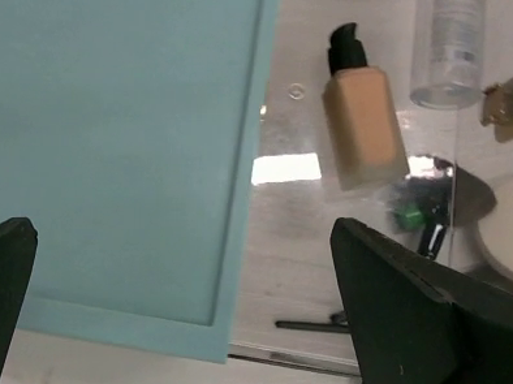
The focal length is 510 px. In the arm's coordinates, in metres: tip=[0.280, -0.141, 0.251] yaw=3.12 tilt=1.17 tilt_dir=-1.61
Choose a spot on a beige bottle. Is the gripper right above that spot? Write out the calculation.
Beige bottle: at (370, 156)
Spot straight below the gripper: (190, 260)
Gap right in the picture ≈ 0.103 m
Gap up in the picture ≈ 0.064 m
Picture right, in the arm's axes = (cos(yaw), sin(yaw)) = (cos(3.12), sin(3.12)) = (-1.000, 0.022)
Picture up, in the arm's axes = (-sin(yaw), cos(yaw)) = (-0.022, -1.000)
Move = gap right × picture right + gap up × picture up = 0.103 × (-1.000, 0.022) + 0.064 × (-0.022, -1.000) = (-0.104, -0.062) m
New position = tip + move = (0.280, -0.141) + (-0.104, -0.062) = (0.176, -0.203) m
Distance to move = √((-0.104)² + (-0.062)²) = 0.121 m
Lined up (within 0.02 m)? 0.121 ≥ 0.02, so no
